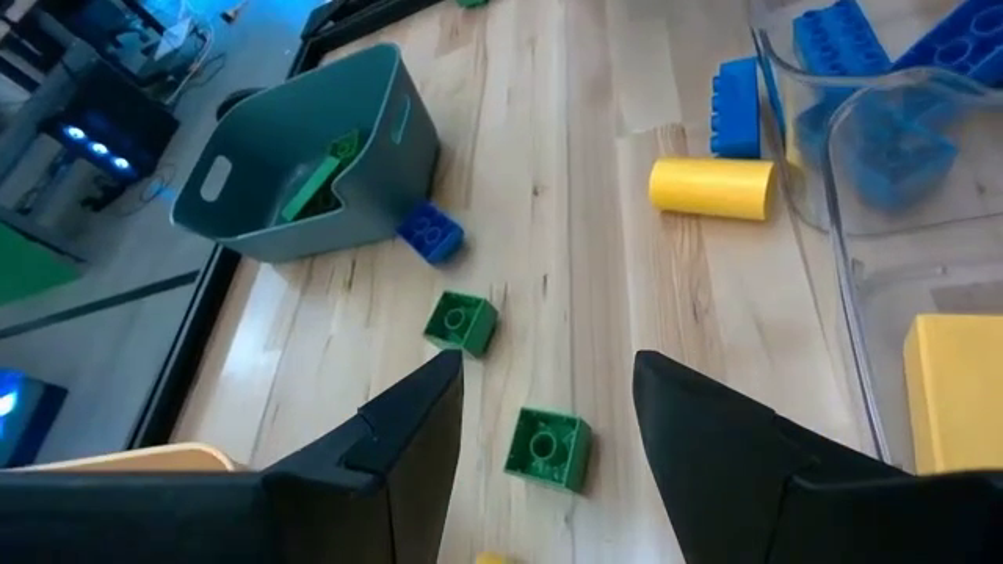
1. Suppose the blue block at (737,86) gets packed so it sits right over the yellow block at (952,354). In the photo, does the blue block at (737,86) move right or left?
right
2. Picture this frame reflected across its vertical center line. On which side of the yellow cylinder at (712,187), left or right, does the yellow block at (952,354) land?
left
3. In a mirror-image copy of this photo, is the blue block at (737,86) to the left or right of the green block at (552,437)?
left
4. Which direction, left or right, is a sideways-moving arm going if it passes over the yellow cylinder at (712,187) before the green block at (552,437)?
left
